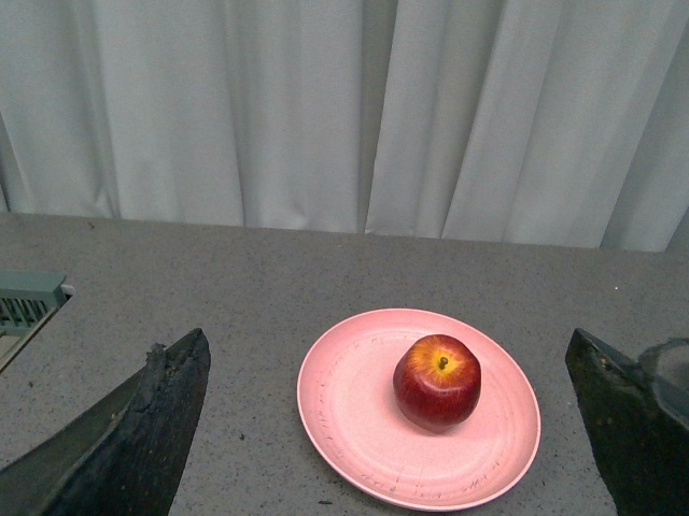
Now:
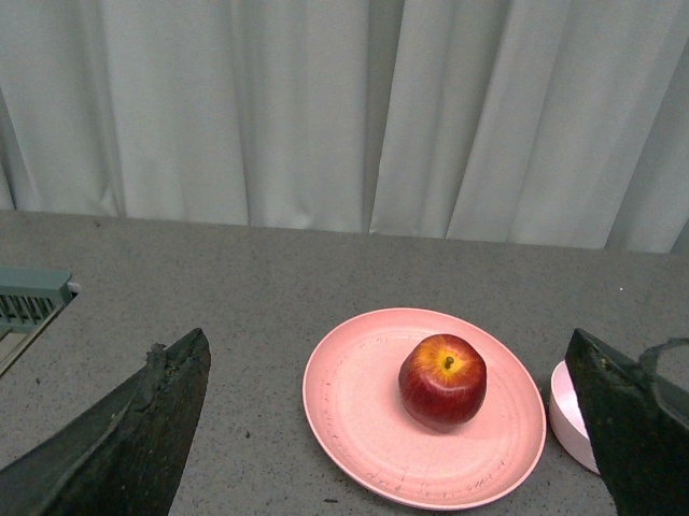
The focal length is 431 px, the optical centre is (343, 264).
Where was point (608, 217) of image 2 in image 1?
[603, 216]
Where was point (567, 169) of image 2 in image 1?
[562, 168]
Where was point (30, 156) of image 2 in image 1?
[23, 158]
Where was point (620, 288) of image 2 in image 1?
[615, 287]
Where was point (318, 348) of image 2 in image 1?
[312, 349]
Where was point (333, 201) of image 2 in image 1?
[328, 202]
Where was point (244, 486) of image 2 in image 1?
[239, 488]
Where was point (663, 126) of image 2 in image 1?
[657, 125]
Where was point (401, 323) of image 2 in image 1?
[396, 323]
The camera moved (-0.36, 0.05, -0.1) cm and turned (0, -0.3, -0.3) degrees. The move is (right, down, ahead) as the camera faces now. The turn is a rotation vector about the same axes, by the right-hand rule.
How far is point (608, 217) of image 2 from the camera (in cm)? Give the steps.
Same point in image 1: (603, 216)
Lens distortion: small
Without the rotation = (603, 216) rotated by (0, 0.3, 0.3) degrees = (606, 217)
Shift in x = 606 - 608 = -2 px, too small to triangulate
Estimated depth ≈ 68.8 cm
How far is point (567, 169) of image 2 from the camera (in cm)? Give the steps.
Same point in image 1: (562, 168)
Lens distortion: small
Without the rotation = (562, 168) rotated by (0, 0.3, 0.3) degrees = (565, 169)
Shift in x = 565 - 567 = -2 px, too small to triangulate
Estimated depth ≈ 63.7 cm
